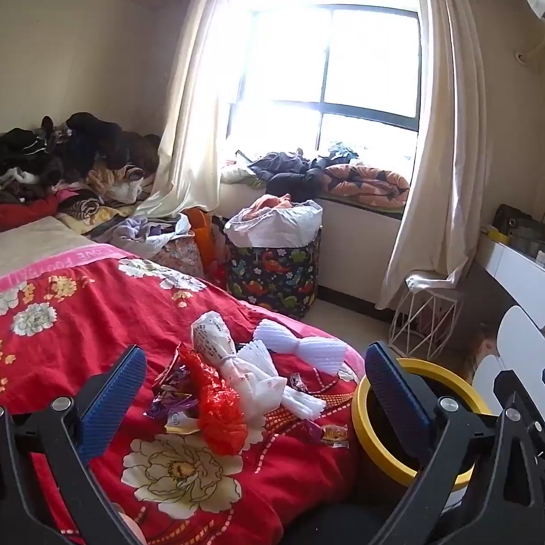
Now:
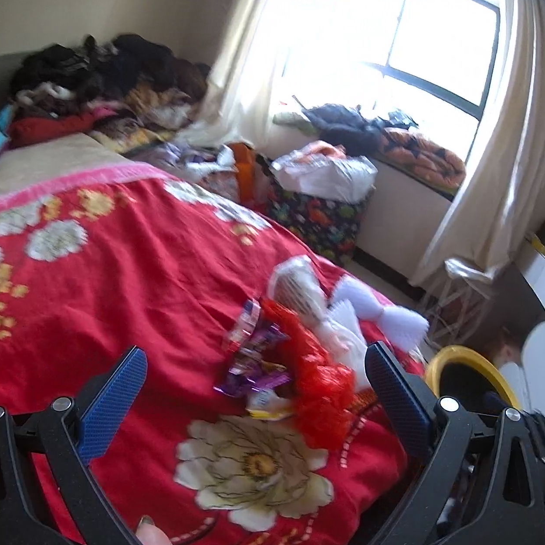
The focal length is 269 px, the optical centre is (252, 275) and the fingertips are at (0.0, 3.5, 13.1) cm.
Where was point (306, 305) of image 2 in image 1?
[213, 349]
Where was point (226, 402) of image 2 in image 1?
[154, 424]
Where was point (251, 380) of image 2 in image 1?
[166, 406]
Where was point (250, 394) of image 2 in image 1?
[168, 416]
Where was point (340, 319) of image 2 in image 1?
[246, 356]
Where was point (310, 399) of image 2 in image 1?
[203, 415]
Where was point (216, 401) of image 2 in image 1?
[148, 424]
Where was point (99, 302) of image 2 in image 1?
[67, 364]
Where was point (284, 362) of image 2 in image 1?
[191, 392]
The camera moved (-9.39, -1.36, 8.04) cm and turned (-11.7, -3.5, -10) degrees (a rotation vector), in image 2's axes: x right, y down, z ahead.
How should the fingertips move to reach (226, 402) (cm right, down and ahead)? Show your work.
In image 1: (154, 424)
Lens distortion: too large to triangulate
Depth by eye ~ 20.7 cm
Right of the camera ~ -2.2 cm
Down from the camera ~ 10.7 cm
Offset = (right, down, depth) - fingertips = (-2.2, 10.7, 20.7) - (0.0, 3.5, 13.1) = (-2.2, 7.2, 7.6) cm
Between the fingers? no
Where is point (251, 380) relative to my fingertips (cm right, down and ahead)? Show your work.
In image 1: (166, 406)
Lens distortion: too large to triangulate
Depth by eye ~ 20.4 cm
Right of the camera ~ -0.1 cm
Down from the camera ~ 8.4 cm
Offset = (right, down, depth) - fingertips = (-0.1, 8.4, 20.4) - (0.0, 3.5, 13.1) = (-0.1, 4.9, 7.3) cm
Between the fingers? no
